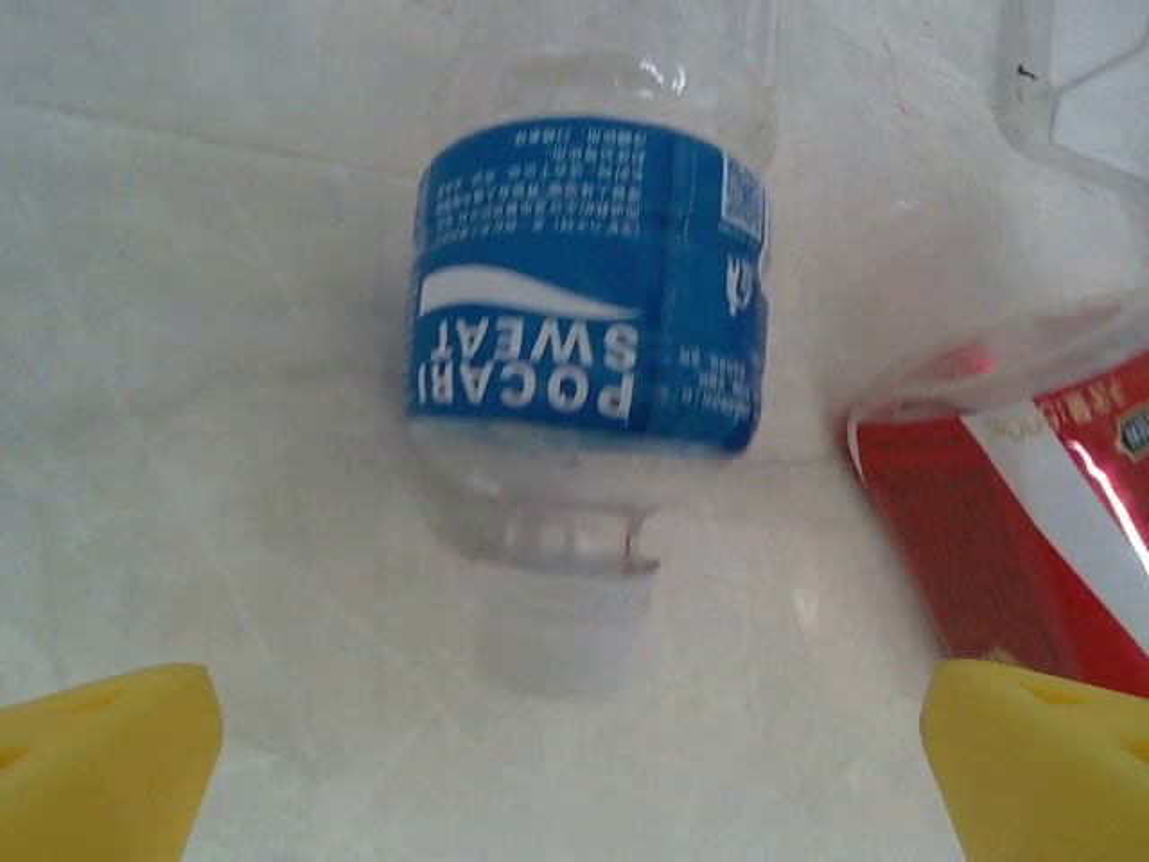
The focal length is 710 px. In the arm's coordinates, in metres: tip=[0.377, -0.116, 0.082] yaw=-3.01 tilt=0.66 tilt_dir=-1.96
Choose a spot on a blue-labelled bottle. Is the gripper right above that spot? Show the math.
Blue-labelled bottle: pixel (589, 297)
Spot straight below the gripper: (463, 626)
Offset right in the picture ≈ 0.003 m
Offset up in the picture ≈ 0.054 m
Picture right, in the arm's axes = (cos(yaw), sin(yaw)) = (cos(-3.01), sin(-3.01)) = (-0.991, -0.131)
Picture up, in the arm's axes = (-sin(yaw), cos(yaw)) = (0.131, -0.991)
Move = offset right × picture right + offset up × picture up = 0.003 × (-0.991, -0.131) + 0.054 × (0.131, -0.991) = (0.004, -0.054) m
Goal = tip + move = (0.377, -0.116) + (0.004, -0.054) = (0.381, -0.170) m
Distance to move = √(0.004² + (-0.054)²) = 0.054 m
Lined up (within 0.02 m)? 0.054 ≥ 0.02, so no
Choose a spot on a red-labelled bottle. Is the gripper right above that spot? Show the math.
Red-labelled bottle: pixel (1024, 521)
Spot straight below the gripper: (463, 626)
Offset right in the picture ≈ 0.099 m
Offset up in the picture ≈ 0.021 m
Picture right, in the arm's axes = (cos(yaw), sin(yaw)) = (cos(-3.01), sin(-3.01)) = (-0.991, -0.131)
Picture up, in the arm's axes = (-sin(yaw), cos(yaw)) = (0.131, -0.991)
Move = offset right × picture right + offset up × picture up = 0.099 × (-0.991, -0.131) + 0.021 × (0.131, -0.991) = (-0.095, -0.034) m
Goal = tip + move = (0.377, -0.116) + (-0.095, -0.034) = (0.282, -0.150) m
Distance to move = √((-0.095)² + (-0.034)²) = 0.101 m
Lined up (within 0.02 m)? 0.101 ≥ 0.02, so no
